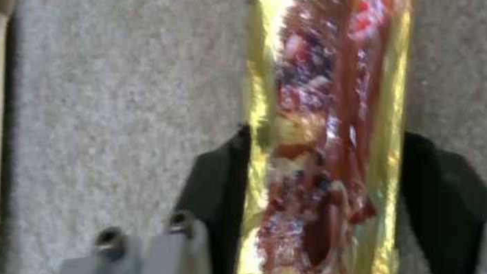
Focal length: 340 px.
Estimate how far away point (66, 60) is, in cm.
17.5
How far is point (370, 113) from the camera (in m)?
0.108
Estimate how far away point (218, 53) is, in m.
0.153
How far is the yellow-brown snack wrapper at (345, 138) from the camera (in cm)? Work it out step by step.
Actual span ≈ 5.3 cm
Endpoints: (250, 135), (402, 141)
Span in pixels = √((402 - 250)² + (141 - 135)²) = 152 px
Distance from the camera = focal length · actual span / span in pixels = 340 · 5.3 / 152 = 11.9 cm
